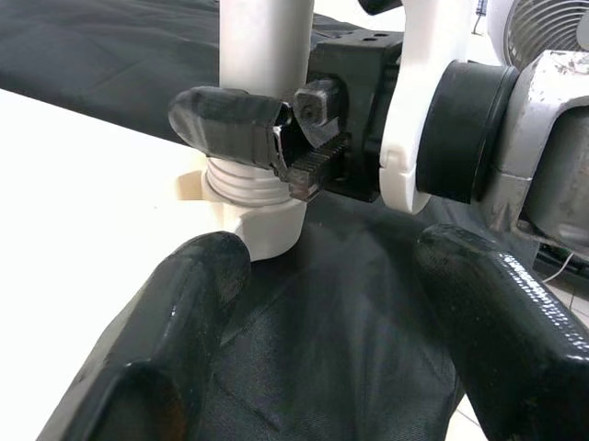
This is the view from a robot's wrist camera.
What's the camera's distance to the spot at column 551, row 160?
9.5 cm

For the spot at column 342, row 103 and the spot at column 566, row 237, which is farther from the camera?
the spot at column 342, row 103

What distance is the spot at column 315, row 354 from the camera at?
17.1 cm

